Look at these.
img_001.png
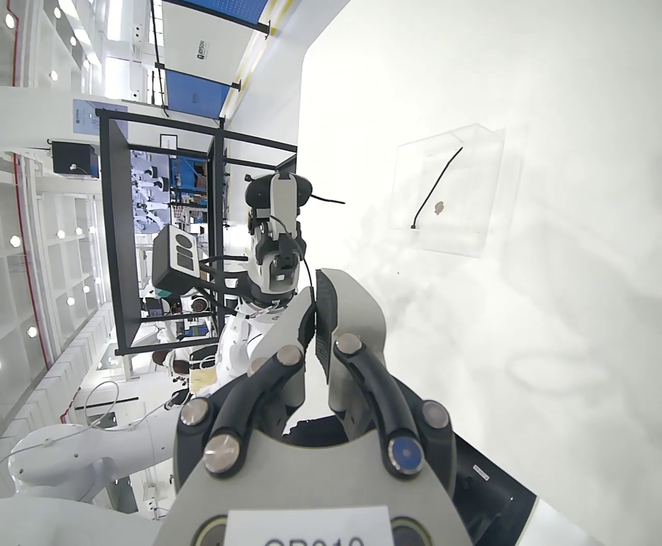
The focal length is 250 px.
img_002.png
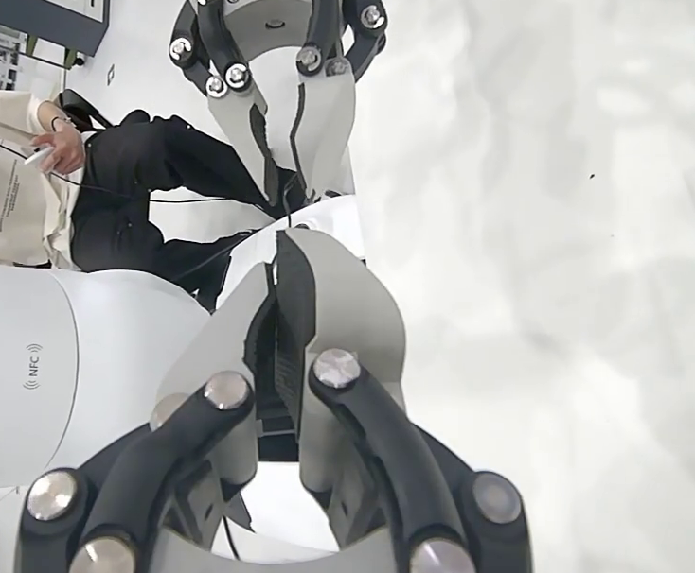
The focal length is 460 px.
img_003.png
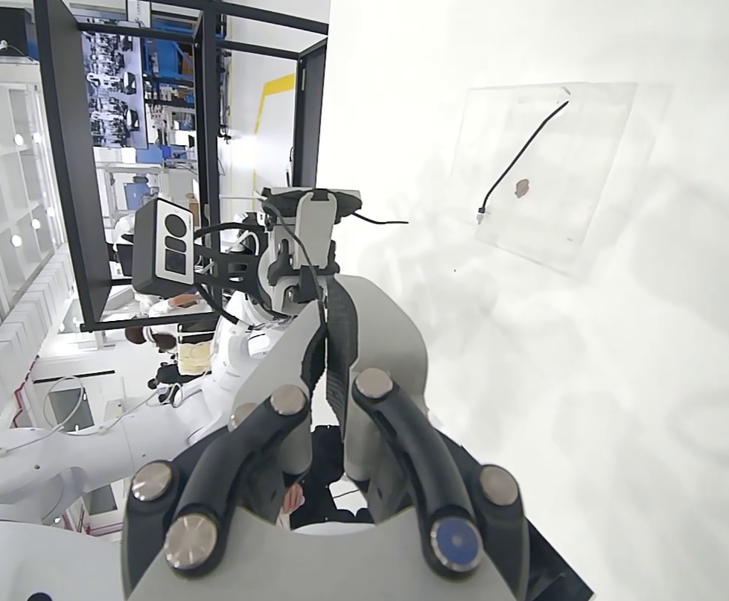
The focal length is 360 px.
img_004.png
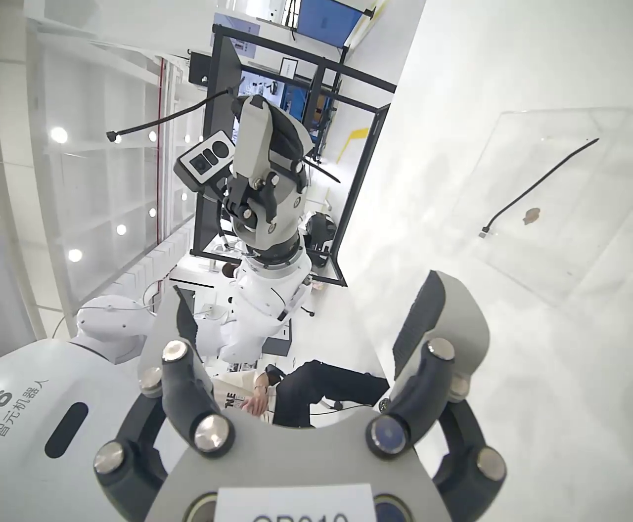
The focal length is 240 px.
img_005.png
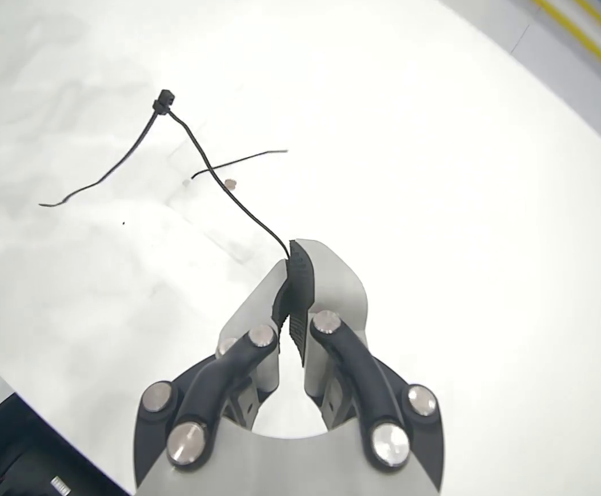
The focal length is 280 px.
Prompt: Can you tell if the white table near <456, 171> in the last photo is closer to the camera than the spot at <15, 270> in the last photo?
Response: No

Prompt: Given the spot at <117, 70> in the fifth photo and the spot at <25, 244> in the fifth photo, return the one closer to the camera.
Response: The spot at <25, 244> in the fifth photo

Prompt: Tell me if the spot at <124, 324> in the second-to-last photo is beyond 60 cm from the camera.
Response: No

